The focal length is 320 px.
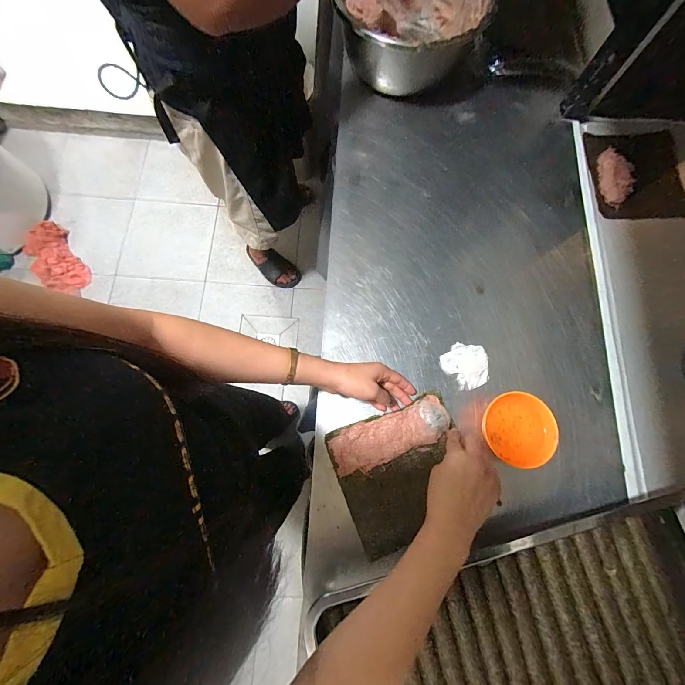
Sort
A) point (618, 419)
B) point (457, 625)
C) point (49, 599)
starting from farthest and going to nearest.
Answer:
point (618, 419) → point (457, 625) → point (49, 599)

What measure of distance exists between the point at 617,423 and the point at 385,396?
388 millimetres

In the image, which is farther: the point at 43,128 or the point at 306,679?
the point at 43,128

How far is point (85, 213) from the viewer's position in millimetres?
1459

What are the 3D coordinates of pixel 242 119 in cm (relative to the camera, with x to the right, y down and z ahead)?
(-26.0, -58.1, 82.3)

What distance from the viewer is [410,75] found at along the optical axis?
0.589 meters

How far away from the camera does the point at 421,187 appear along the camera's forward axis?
598 mm

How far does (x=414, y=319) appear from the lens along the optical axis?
21.23 inches

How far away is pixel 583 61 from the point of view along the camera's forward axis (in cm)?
60.7

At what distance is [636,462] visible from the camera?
0.499 meters

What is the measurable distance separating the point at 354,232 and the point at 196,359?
14.53 inches

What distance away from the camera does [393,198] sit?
587 millimetres

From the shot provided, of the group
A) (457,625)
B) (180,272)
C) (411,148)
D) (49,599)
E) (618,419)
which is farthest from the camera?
(180,272)

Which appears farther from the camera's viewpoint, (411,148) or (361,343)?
(411,148)

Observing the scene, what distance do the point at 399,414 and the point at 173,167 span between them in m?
1.653

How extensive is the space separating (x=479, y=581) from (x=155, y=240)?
1713 millimetres

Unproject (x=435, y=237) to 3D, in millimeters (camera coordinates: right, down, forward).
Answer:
(170, -191, 574)

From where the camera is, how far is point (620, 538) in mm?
435

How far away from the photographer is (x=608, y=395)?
516 mm

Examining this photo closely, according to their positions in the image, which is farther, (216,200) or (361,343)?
(216,200)

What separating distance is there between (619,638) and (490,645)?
0.169 m

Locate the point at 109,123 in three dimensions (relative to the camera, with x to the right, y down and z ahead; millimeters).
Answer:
(-1138, -1068, 1540)
